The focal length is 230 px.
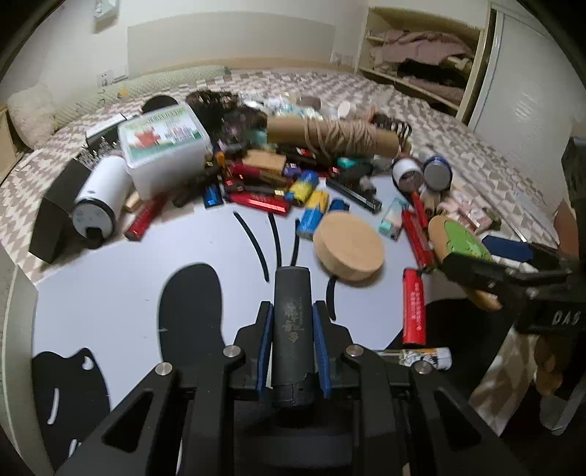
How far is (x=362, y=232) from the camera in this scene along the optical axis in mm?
202

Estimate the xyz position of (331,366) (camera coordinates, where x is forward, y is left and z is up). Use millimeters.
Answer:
(74, -15, -42)

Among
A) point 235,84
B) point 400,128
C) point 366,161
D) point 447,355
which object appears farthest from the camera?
point 235,84

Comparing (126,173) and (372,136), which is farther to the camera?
(372,136)

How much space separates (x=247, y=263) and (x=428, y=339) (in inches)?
6.80

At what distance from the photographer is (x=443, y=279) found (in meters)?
0.200

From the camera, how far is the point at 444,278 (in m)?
0.201

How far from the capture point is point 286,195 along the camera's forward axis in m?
0.250

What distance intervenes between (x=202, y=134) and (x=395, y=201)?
0.830 ft

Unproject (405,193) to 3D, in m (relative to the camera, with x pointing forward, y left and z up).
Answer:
(0.302, -0.174, 0.088)

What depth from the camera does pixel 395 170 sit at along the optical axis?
0.975ft

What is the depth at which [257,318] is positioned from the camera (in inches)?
4.15

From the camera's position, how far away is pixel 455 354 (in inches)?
5.69

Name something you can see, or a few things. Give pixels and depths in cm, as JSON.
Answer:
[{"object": "dark lighter", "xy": [291, 322], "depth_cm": 11.2}]

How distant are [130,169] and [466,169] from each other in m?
0.678

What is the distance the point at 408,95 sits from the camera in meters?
0.953

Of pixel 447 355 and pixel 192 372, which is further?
pixel 447 355

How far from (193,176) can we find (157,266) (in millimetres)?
129
